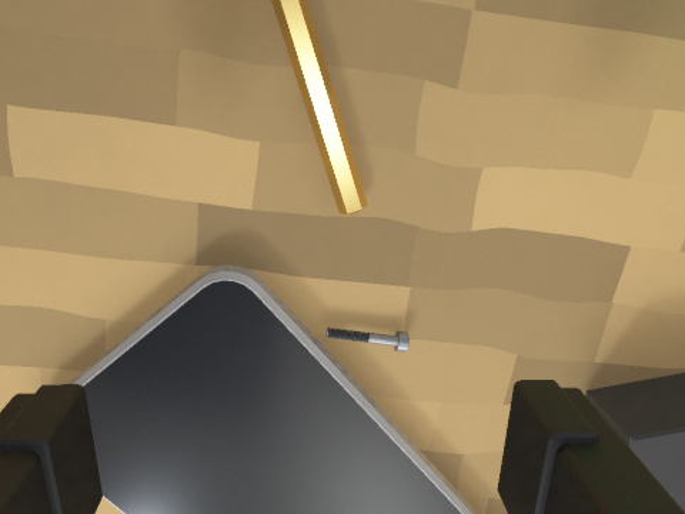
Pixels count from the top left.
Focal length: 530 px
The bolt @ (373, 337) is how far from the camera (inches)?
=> Roughly 5.7 inches.
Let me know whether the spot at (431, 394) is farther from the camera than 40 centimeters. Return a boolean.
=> False
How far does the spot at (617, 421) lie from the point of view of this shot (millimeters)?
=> Roughly 147 millimeters.
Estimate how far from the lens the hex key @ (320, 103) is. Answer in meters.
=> Roughly 0.122 meters.
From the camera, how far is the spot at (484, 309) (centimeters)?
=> Roughly 15.0 centimeters.
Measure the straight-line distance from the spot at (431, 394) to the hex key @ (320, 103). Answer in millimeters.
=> Roughly 89 millimeters.
